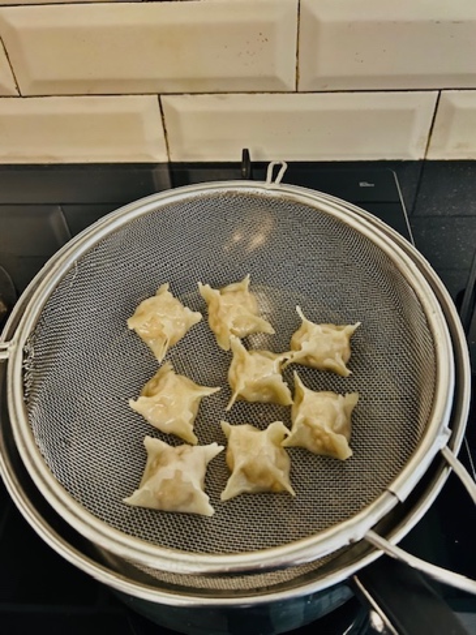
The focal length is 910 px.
I'm curious how wide the metal sieve mesh is. Roughly is fine.
Answer:
215 mm
the star-shaped dumpling at column 175, row 477 how wide
Roughly is fine.
Answer:
51 mm
How long is the beige tile at column 297, row 125 please? Roughly is fine.
Answer:
173 mm
Give an estimate of the distance between the star-shaped dumpling at column 175, row 477 and the metal sieve mesh at column 283, row 279. Roughly is fine.
Answer:
165 mm
what is distance of the beige tile at column 297, row 125 to the camera
Roughly is fine.
Answer:
598 mm
